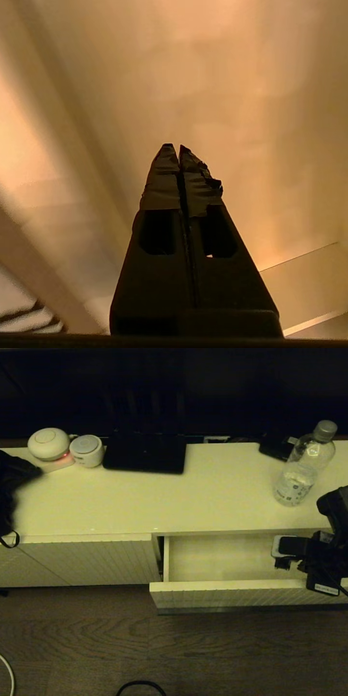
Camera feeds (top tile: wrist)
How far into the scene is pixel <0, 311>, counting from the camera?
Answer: About 64.5 centimeters.
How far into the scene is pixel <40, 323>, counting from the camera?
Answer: About 71.4 centimeters.
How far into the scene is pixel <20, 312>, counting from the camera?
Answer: About 67.8 centimeters.
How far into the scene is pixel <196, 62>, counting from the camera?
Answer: About 21.3 centimeters.
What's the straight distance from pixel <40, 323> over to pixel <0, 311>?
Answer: About 10.8 centimeters.
